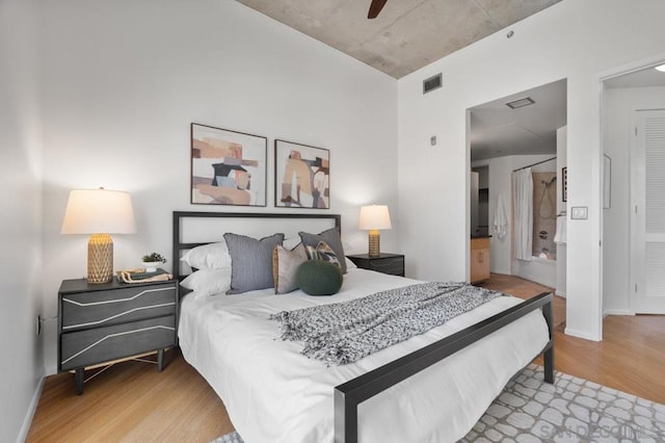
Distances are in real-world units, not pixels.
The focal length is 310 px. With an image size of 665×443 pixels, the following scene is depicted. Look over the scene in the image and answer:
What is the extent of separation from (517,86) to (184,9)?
3.35 meters

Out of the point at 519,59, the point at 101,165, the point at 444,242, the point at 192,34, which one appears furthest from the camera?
the point at 444,242

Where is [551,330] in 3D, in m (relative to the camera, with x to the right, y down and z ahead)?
(1.42, 0.70, 1.98)

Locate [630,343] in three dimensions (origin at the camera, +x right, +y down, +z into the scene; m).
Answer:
(2.59, 1.06, 2.66)

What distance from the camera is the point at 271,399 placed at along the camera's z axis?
1077 mm

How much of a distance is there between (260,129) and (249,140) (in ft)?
0.63

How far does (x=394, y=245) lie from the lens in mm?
4461

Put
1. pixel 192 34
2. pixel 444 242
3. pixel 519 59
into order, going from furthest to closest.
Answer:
pixel 444 242 > pixel 519 59 > pixel 192 34

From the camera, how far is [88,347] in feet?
6.12

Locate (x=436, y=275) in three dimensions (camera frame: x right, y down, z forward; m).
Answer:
(1.38, 0.71, 4.05)

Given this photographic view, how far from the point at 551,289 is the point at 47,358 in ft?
20.1

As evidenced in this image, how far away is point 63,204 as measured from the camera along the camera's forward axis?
216cm

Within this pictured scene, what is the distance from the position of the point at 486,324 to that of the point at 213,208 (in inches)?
92.9

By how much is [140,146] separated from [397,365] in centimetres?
251

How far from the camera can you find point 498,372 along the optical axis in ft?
4.73

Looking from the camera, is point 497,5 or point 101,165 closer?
point 101,165

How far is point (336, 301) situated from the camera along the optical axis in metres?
2.02

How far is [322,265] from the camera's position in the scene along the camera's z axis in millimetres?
2172

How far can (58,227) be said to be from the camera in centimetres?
215

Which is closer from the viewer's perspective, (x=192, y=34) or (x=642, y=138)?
(x=192, y=34)

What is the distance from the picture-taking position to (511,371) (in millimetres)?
1536

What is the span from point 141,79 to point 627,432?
3.85 m

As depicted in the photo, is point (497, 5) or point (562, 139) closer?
point (497, 5)
